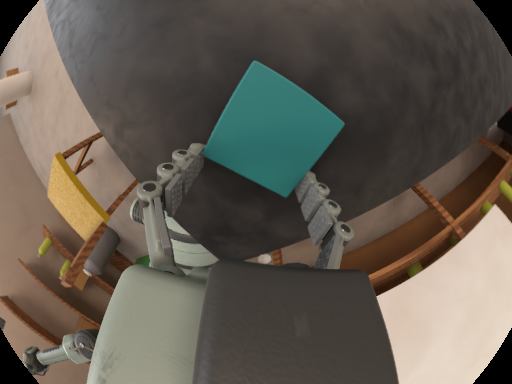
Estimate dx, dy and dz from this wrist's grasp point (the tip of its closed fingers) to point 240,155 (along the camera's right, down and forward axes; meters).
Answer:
(-0.009, -0.013, -0.011)

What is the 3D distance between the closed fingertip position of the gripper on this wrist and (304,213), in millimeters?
55

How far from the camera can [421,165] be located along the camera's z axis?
16.7 cm

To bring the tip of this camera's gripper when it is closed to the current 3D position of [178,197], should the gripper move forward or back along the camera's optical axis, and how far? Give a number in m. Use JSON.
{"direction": "back", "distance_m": 0.046}

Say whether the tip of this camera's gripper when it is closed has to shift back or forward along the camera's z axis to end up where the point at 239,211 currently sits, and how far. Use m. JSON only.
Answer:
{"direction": "forward", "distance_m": 0.060}

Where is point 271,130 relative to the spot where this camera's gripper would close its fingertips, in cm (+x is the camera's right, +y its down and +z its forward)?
(1.5, -3.0, -2.3)

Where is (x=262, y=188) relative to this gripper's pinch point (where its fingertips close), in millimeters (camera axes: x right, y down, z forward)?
(10, 12, 42)

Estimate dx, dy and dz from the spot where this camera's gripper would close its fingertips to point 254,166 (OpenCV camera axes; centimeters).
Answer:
(0.2, -0.5, -0.6)

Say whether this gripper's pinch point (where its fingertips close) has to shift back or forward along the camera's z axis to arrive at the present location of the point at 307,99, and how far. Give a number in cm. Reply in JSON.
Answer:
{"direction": "back", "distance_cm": 3.8}

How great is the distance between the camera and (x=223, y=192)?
0.19 meters

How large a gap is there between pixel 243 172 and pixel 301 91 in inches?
3.15

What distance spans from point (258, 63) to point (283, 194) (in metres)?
0.11

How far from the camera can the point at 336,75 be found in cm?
12.1

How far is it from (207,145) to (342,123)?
11.0cm

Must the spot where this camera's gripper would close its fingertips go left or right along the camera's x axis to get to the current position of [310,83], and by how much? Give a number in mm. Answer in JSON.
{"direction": "right", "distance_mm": 51}

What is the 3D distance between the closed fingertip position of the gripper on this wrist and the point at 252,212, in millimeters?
74

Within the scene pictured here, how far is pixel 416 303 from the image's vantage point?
0.43 metres

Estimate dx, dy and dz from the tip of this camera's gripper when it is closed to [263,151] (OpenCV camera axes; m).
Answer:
(0.009, -0.016, -0.013)

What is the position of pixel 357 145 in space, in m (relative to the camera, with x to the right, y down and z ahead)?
(0.108, -0.049, 0.159)

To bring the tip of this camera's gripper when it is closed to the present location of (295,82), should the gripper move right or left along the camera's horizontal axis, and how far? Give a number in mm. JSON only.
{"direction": "right", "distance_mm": 38}
